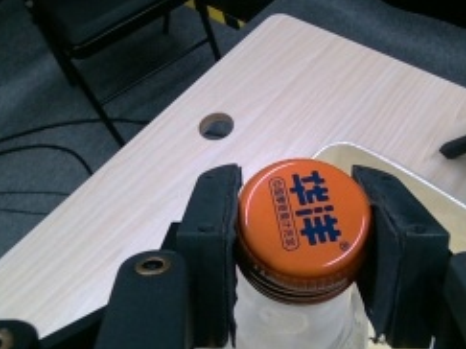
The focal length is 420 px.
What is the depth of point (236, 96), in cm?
61.1
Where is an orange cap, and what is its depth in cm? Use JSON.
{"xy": [303, 209], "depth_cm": 8.8}
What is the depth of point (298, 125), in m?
0.571
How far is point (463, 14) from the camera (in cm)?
139.3
